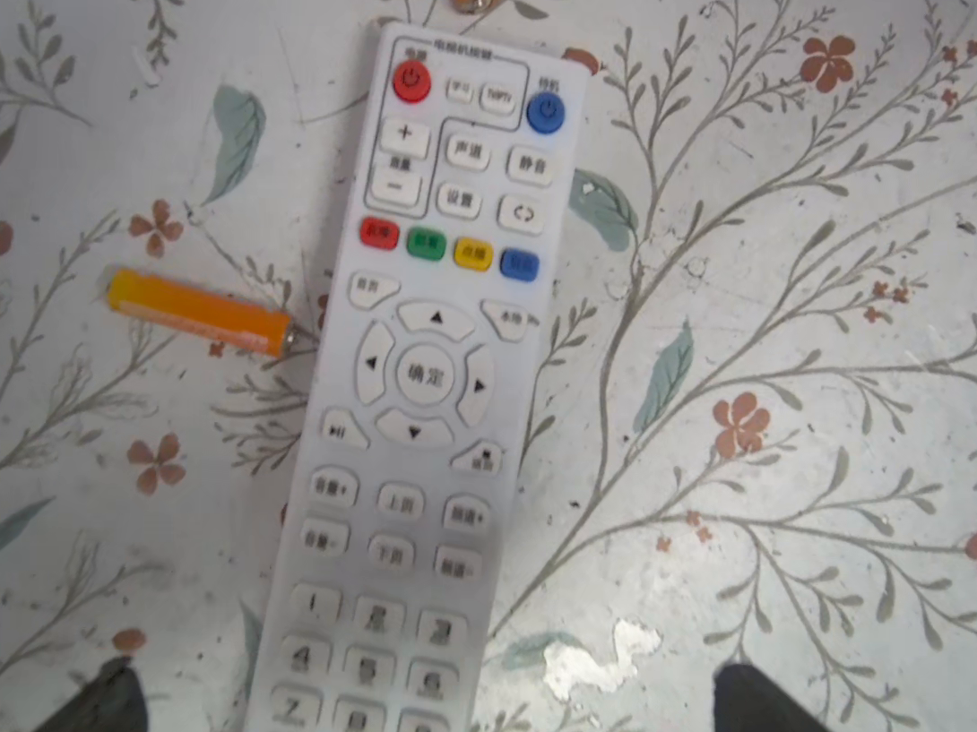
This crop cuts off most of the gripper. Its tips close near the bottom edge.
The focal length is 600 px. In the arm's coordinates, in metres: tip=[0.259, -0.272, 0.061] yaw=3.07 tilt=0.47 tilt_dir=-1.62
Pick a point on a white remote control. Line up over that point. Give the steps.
White remote control: pixel (462, 181)
Spot straight below the gripper: (435, 600)
Gap right in the image ≈ 0.007 m
Gap up in the image ≈ 0.089 m
Image right, in the arm's axes = (cos(yaw), sin(yaw)) = (cos(3.07), sin(3.07)) = (-0.997, 0.072)
Image up, in the arm's axes = (-sin(yaw), cos(yaw)) = (-0.072, -0.997)
Move = gap right × image right + gap up × image up = 0.007 × (-0.997, 0.072) + 0.089 × (-0.072, -0.997) = (-0.013, -0.088) m
Goal = tip + move = (0.259, -0.272) + (-0.013, -0.088) = (0.246, -0.360) m
Distance to move = √((-0.013)² + (-0.088)²) = 0.089 m
Lined up before the move (within 0.02 m)? 0.089 ≥ 0.02, so no
